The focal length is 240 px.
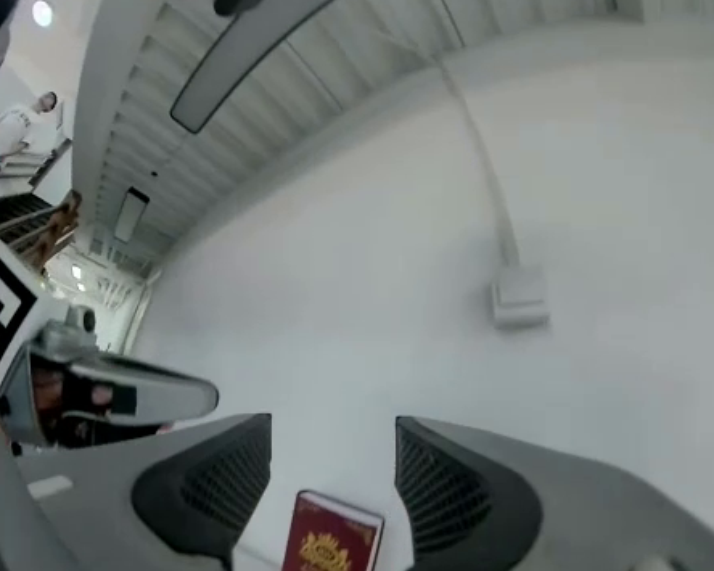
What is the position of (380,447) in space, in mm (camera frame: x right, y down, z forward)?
(46, 284, 375)

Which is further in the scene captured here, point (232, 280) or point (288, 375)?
point (232, 280)

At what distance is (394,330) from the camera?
46.9cm

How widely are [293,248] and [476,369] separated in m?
0.663

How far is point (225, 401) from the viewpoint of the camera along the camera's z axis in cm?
66.3

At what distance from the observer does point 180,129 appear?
125.9 centimetres

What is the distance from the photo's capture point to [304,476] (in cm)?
41.5

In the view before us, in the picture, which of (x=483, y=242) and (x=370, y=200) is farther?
(x=370, y=200)

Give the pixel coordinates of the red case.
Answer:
(327, 560)

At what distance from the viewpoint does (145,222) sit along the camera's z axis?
7.189 feet

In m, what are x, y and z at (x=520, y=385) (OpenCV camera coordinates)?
(0.245, 0.144, 0.312)

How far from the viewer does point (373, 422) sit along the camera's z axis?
0.404m

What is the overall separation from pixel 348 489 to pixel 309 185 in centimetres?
100.7

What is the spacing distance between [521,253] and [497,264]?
4.8cm

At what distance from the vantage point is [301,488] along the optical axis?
406mm

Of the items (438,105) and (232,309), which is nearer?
(438,105)

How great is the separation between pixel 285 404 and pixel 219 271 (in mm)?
890

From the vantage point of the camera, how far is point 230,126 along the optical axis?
4.220ft
